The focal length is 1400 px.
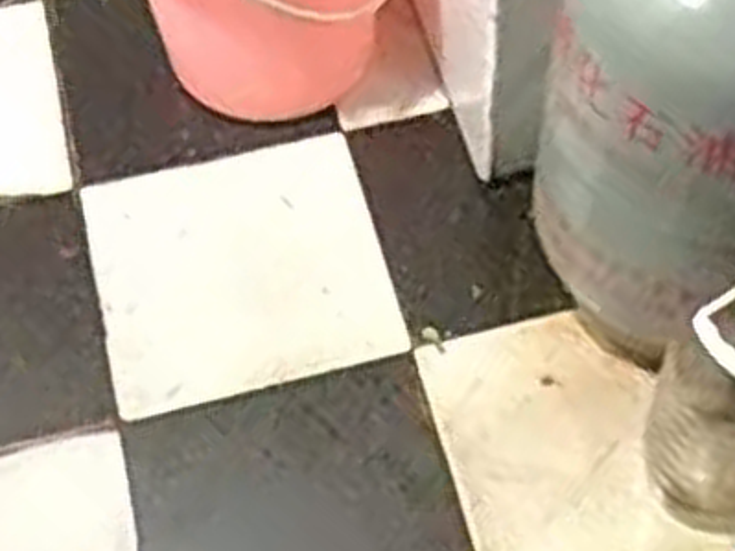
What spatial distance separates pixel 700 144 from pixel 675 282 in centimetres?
18.1

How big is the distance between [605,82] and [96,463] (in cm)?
63.2

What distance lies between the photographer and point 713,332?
1.101 m

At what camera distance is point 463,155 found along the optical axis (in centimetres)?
155.9

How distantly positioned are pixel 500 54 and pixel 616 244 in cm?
23.1

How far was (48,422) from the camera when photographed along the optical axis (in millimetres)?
1437

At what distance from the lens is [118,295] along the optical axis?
4.904 ft

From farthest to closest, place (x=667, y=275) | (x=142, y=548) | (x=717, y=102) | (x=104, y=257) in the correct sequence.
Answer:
(x=104, y=257) > (x=142, y=548) > (x=667, y=275) > (x=717, y=102)

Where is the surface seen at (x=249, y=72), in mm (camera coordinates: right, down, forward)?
(-135, -234, 1618)

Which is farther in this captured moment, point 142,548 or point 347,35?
point 347,35

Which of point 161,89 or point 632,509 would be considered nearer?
point 632,509

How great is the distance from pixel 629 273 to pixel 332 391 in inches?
13.29

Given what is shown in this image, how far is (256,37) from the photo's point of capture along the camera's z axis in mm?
1623

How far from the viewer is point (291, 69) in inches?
63.74

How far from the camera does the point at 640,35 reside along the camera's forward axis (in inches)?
44.16

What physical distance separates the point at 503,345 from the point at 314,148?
322 mm

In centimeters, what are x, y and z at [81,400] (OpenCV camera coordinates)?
(-28.3, 12.3, 144.3)

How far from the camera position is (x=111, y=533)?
136.9 cm

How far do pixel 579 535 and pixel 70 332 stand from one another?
557 mm

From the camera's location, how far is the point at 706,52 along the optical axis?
42.78 inches

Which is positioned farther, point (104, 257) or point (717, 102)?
point (104, 257)

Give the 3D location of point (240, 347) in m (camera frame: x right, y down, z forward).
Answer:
(-0.129, 0.073, 1.470)

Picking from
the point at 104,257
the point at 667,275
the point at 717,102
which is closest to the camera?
the point at 717,102
